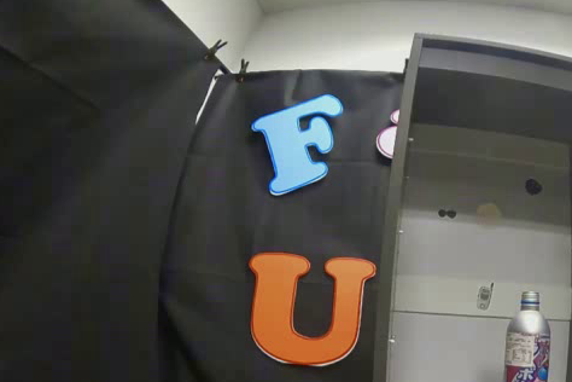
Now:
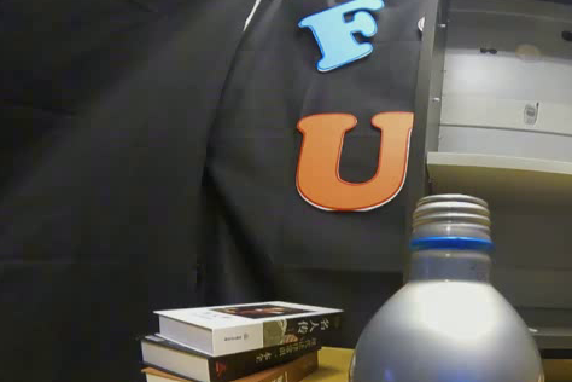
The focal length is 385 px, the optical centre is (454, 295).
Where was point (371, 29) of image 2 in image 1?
[327, 143]
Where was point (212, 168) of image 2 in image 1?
[166, 302]
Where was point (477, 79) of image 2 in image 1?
[432, 251]
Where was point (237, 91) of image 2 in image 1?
[188, 211]
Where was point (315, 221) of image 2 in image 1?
[273, 372]
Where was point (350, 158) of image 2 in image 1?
[304, 309]
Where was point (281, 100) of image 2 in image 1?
[233, 229]
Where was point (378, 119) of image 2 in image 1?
[331, 265]
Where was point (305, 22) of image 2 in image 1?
[259, 125]
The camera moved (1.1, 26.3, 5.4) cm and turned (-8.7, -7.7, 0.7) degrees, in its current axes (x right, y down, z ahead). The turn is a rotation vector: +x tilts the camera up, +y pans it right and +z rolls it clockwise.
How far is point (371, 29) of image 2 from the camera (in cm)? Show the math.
In image 1: (327, 143)
Lens distortion: too large to triangulate
Estimated depth ≈ 82.7 cm
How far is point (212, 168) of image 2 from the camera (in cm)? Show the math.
In image 1: (166, 302)
Lens distortion: too large to triangulate
Estimated depth ≈ 78.1 cm
